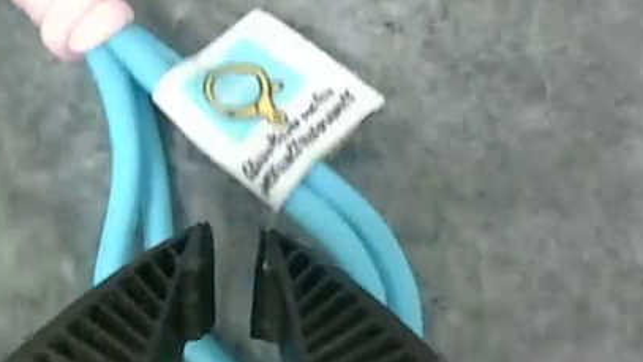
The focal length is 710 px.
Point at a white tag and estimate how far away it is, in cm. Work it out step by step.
Position in the image: (263, 98)
Endpoints: (212, 44), (323, 155)
Size in the image = sqrt((323 - 212)^2 + (155 - 44)^2) = 157 px
Real size ≈ 2.9 cm
Distance = focal length * real size / size in the image = 710 * 2.9 / 157 = 13.1 cm
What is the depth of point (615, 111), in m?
0.140
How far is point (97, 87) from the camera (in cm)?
13.5
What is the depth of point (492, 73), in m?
0.139
